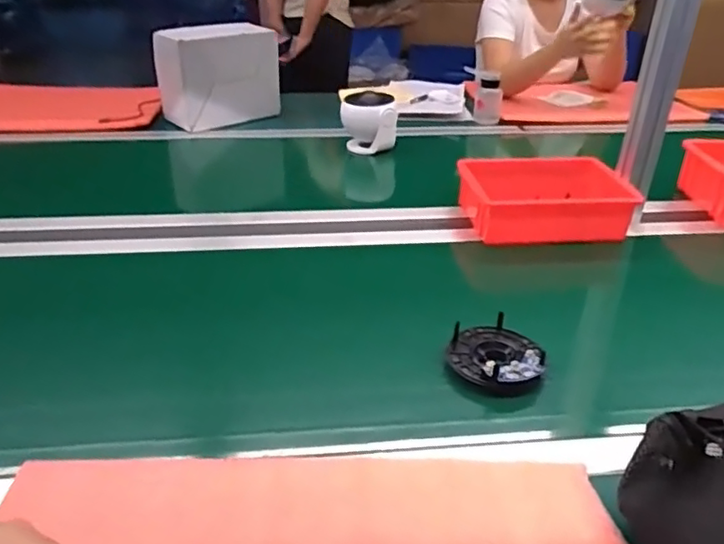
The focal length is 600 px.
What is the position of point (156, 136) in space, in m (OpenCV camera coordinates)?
(-0.483, -0.319, 1.402)

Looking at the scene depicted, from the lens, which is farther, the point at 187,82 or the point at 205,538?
the point at 187,82

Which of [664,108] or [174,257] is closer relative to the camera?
[664,108]

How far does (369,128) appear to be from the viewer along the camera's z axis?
123.0 centimetres

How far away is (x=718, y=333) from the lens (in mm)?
1033

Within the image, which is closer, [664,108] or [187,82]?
[664,108]

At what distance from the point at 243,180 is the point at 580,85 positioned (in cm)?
102.1

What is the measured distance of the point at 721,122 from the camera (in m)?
1.559

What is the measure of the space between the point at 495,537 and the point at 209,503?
0.741ft

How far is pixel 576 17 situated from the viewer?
140.6 centimetres

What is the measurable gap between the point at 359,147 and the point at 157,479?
929mm

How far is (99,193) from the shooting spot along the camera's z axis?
1453 mm

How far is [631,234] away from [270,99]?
0.916 meters

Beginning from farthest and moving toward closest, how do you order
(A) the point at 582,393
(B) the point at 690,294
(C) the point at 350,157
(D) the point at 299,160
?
(D) the point at 299,160 > (C) the point at 350,157 > (A) the point at 582,393 > (B) the point at 690,294

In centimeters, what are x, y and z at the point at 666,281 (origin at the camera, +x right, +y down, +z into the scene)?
(52.6, 1.7, 103.1)

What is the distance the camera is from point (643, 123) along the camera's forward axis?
0.908 metres

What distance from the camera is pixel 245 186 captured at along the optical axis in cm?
166.6

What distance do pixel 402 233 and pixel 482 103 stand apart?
0.633 m

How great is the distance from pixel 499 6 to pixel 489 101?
1.406ft

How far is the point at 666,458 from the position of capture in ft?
1.544

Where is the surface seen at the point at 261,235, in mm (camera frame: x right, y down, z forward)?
(-168, -61, 996)

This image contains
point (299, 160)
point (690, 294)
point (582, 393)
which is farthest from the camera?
point (299, 160)

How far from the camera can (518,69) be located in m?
1.484
